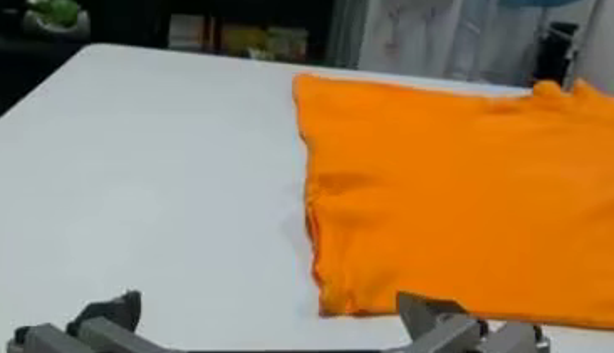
What is the depth value of the surface at (x=195, y=295)?
323 millimetres.
Estimate how far from the lens the surface at (x=254, y=19) is.
2020 millimetres.
How far is the surface at (x=208, y=41) beyond the surface at (x=200, y=310) as seen from the camera?
1690 millimetres.
Tell me how far into the scene the surface at (x=240, y=135) sits, measured from the camera.
534 millimetres.
What's the spatial distance between the surface at (x=529, y=204) and the surface at (x=254, y=19)?
1696 millimetres.
How far is the surface at (x=529, y=204) from me, looking through this camera?
481 millimetres.
